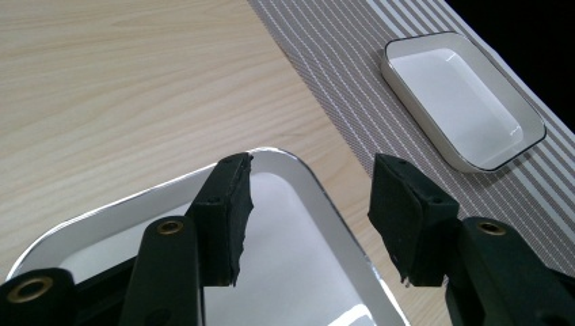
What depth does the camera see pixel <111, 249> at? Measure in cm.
Approx. 14.7 cm.
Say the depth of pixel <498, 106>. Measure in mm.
Approx. 326 mm.
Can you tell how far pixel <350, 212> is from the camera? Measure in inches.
Approx. 8.1 in.
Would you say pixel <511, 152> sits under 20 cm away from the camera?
No.
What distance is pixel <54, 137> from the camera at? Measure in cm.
Approx. 16.9 cm.
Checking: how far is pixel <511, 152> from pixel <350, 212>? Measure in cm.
Approx. 20.5 cm.
